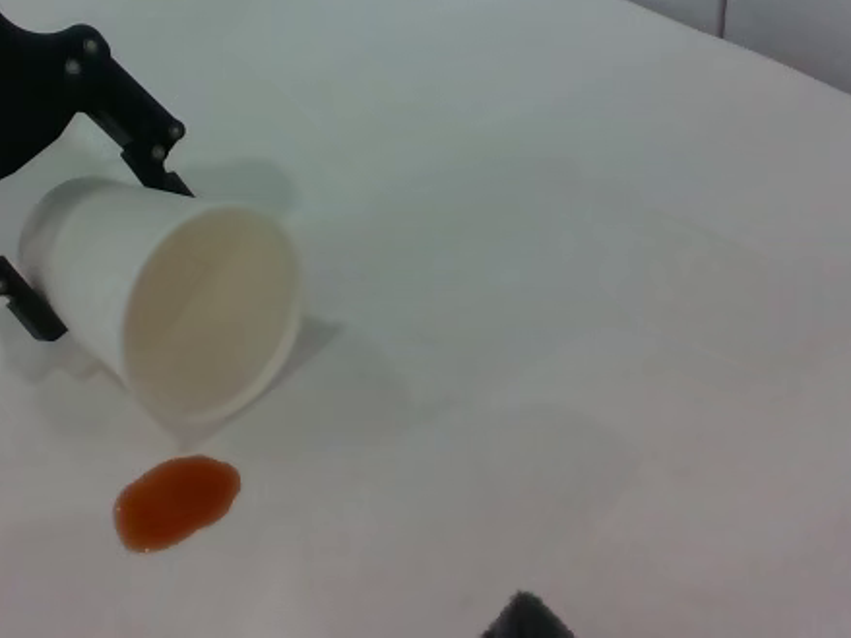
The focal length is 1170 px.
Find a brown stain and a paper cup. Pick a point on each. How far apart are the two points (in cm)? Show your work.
Brown stain: pixel (187, 493), depth ≈ 36.1 cm
Paper cup: pixel (179, 287), depth ≈ 37.4 cm
Offset in the image plane ≈ 6.2 cm
Depth offset = 37.4 − 36.1 = 1.3 cm
Straight-line distance = √(offset in the image plane² + depth offset²) = √(6.2² + 1.3²) = 6.3 cm
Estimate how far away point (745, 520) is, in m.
0.33
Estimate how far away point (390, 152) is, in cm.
49.7
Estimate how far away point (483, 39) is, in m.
0.56
